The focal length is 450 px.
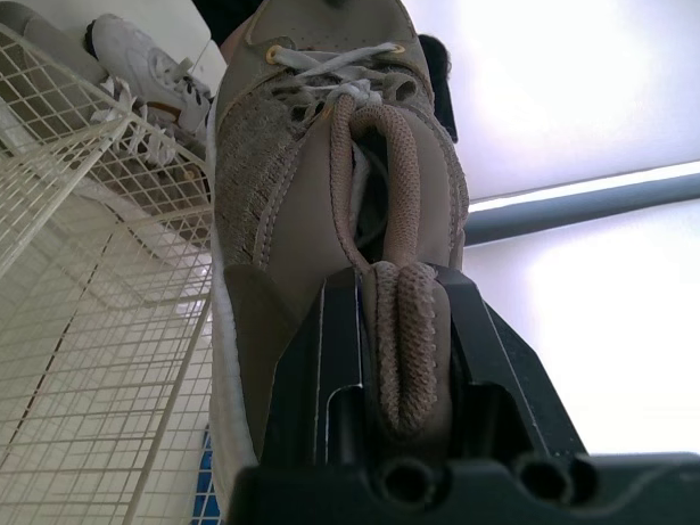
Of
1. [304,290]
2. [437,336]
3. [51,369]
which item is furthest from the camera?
[51,369]

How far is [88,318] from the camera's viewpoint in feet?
1.248

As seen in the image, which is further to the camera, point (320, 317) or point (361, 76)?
point (361, 76)

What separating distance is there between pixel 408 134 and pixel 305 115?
0.038m

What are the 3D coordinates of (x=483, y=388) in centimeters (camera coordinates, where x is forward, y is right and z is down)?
(6.0, 1.8, 1.7)

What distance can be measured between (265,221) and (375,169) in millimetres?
29

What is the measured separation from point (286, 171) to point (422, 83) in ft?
0.221

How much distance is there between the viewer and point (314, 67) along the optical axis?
0.148m

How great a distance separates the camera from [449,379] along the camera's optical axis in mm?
65

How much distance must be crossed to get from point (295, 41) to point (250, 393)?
0.130m

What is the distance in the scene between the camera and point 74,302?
37.2 centimetres

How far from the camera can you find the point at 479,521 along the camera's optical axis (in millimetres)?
47

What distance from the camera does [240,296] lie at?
10.5cm

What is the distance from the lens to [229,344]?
101mm

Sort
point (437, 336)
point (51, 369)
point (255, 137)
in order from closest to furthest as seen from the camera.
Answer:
point (437, 336), point (255, 137), point (51, 369)

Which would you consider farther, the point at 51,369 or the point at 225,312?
the point at 51,369

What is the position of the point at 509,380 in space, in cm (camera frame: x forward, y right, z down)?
(6.1, 2.2, 1.6)

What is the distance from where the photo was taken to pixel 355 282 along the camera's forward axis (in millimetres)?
81

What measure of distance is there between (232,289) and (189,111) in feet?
1.414

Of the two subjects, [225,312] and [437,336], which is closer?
[437,336]

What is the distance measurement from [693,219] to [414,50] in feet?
3.695

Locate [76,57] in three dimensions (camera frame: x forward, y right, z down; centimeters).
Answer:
(34.2, -21.2, -15.9)

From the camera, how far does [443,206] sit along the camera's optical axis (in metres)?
0.102
